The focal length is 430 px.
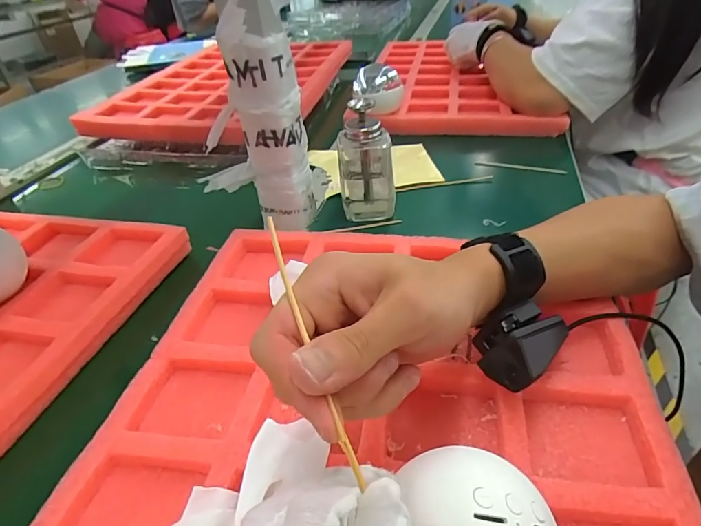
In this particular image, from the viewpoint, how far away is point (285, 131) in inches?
15.70

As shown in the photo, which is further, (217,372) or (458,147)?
(458,147)

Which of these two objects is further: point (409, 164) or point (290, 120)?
point (409, 164)

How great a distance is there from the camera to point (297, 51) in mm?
917

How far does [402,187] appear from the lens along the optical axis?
52.0 centimetres

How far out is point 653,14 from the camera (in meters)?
0.531

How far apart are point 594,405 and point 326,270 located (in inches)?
7.69

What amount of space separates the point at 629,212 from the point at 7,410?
18.03 inches

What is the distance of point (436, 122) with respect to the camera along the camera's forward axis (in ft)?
2.091

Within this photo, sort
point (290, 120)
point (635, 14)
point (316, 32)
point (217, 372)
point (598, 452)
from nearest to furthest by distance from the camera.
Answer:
point (598, 452) < point (217, 372) < point (290, 120) < point (635, 14) < point (316, 32)

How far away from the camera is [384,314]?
0.581 feet

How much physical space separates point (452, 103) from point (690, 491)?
59.5 cm

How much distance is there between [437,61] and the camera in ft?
2.932

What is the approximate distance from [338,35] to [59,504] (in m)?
1.389

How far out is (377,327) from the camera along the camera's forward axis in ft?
0.574

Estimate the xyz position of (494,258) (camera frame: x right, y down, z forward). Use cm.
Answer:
(8.3, -0.3, 24.2)

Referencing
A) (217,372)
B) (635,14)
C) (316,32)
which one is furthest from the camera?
(316,32)

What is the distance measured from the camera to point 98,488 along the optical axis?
25.1 cm

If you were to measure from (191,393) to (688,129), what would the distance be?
0.787 metres

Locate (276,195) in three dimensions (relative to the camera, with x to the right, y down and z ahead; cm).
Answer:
(-7.4, -6.8, 44.2)

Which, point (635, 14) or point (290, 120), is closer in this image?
point (290, 120)

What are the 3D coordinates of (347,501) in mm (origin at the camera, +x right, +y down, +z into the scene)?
(-1, 78, 141)

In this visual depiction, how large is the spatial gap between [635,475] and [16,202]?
75.5 cm
